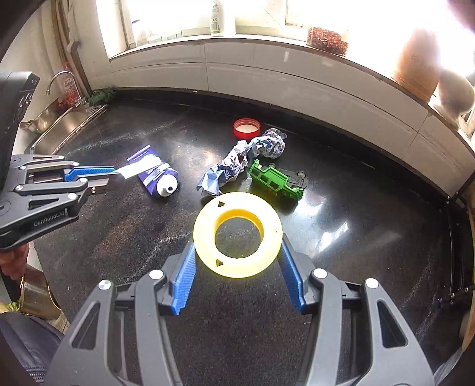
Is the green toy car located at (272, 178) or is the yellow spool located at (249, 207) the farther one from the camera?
the green toy car
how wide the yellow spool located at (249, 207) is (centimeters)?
approx. 5.7 cm
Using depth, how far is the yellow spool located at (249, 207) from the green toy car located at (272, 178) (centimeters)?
approx. 12.3 cm
